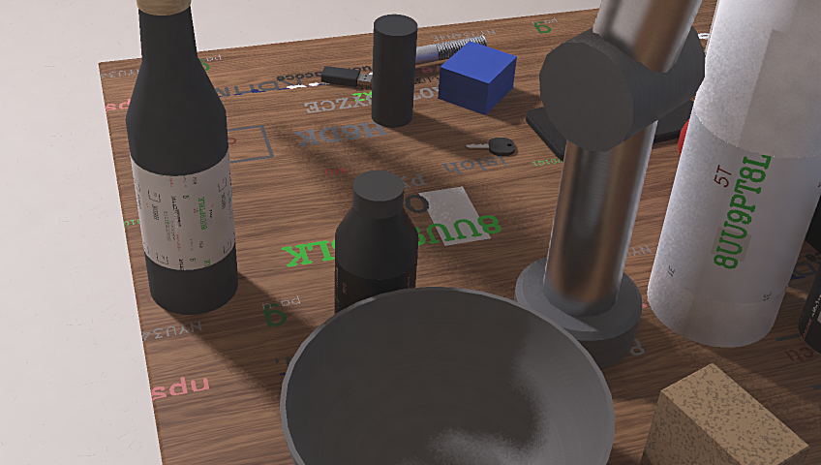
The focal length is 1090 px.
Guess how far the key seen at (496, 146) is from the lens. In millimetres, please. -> 885 millimetres
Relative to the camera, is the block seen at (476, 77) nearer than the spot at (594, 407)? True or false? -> false
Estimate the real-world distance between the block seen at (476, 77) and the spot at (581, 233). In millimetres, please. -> 297 millimetres
